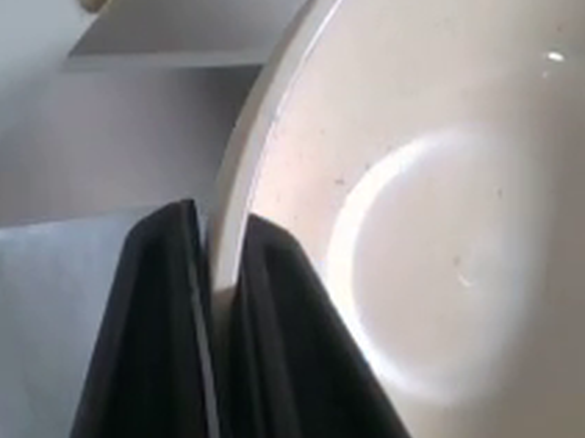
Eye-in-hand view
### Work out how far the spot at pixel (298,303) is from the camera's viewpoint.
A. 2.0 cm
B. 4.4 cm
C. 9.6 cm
C.

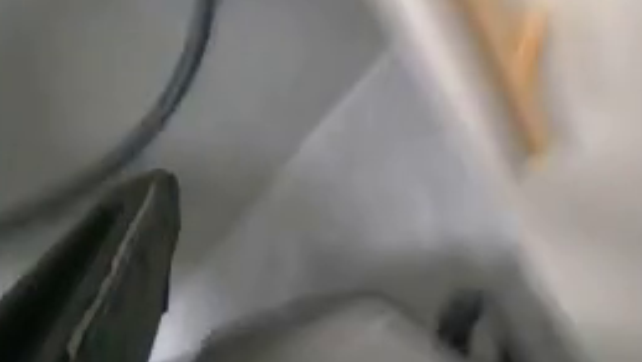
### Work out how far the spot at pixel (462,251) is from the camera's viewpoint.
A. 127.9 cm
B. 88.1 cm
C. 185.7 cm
B.

